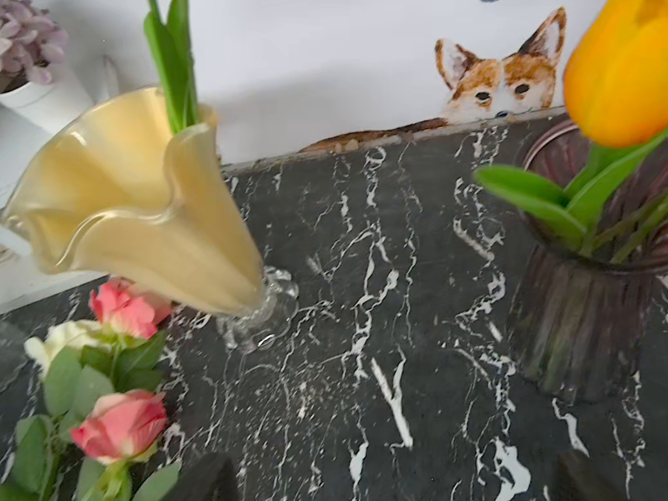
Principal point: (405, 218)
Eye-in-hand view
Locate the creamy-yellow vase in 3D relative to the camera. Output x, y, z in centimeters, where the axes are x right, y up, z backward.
(-21.2, 3.6, -35.6)
